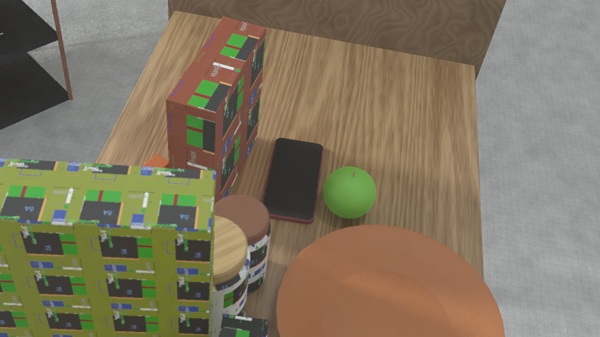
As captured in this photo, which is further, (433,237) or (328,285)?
(433,237)

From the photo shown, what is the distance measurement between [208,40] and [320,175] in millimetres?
242

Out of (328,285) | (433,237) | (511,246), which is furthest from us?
(511,246)

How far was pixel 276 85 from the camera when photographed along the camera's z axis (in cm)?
104.5

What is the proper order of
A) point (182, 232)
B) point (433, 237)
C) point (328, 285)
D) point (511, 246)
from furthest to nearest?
point (511, 246) → point (433, 237) → point (328, 285) → point (182, 232)

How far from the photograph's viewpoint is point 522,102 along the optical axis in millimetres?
2183

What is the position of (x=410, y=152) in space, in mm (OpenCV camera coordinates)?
(159, -23, 974)

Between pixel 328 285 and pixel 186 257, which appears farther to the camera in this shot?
pixel 328 285

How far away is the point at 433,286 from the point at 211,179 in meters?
0.418

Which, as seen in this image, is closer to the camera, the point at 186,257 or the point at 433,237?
the point at 186,257

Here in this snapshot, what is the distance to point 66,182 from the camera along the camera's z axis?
46.8 cm

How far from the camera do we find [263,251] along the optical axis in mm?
732

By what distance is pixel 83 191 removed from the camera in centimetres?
46.4

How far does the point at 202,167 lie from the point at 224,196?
0.094 m

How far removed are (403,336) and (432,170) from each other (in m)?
0.278

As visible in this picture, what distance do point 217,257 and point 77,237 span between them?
7.68 inches

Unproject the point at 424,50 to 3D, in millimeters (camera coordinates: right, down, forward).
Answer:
(208, -197, 1131)

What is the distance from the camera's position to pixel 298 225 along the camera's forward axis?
85.9 centimetres

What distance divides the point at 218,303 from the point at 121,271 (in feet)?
0.586

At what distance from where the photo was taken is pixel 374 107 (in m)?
1.034

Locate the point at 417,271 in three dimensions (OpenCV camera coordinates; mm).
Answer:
(143, 126, 821)

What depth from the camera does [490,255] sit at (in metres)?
1.736

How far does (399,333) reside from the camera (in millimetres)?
764
